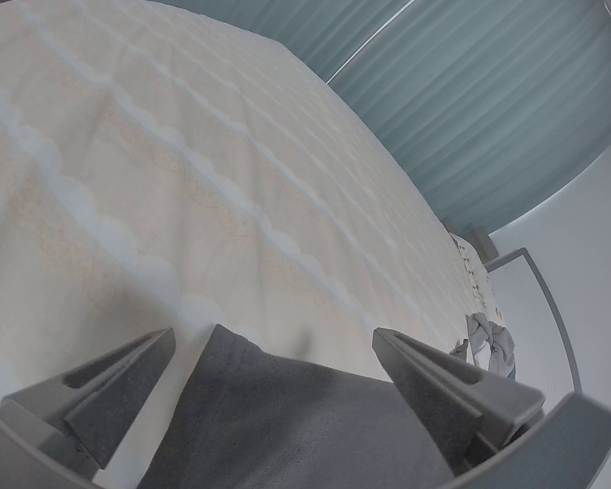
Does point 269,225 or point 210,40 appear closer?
point 269,225

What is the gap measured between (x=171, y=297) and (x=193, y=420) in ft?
0.175

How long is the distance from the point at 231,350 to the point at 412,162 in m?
1.562

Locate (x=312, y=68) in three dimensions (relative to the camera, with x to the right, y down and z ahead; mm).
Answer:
(72, -1012, 1037)

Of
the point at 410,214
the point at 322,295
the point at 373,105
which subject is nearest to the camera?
the point at 322,295

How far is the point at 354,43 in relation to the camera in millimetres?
915

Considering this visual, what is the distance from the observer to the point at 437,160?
4.228ft

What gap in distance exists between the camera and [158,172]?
0.105 meters

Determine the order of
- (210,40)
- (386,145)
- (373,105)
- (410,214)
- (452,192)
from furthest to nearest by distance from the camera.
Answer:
(452,192)
(386,145)
(373,105)
(410,214)
(210,40)

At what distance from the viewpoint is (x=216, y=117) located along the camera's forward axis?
168mm

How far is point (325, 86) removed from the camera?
2.546 ft

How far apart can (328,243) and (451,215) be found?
177.5cm

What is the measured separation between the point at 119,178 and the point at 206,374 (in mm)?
107

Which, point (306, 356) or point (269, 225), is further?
point (269, 225)

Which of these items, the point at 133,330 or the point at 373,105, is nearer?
the point at 133,330

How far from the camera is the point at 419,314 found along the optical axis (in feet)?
0.963

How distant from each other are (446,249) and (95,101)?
3.447ft

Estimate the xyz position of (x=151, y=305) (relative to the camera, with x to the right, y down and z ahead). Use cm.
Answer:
(-6.5, 2.8, 7.8)

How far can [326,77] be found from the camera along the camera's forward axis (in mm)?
1065

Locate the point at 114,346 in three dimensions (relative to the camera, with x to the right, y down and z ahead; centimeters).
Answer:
(-7.1, 4.2, 6.0)

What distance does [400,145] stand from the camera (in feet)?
4.164

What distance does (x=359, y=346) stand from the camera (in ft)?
0.551

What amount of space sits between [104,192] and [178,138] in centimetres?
7.2
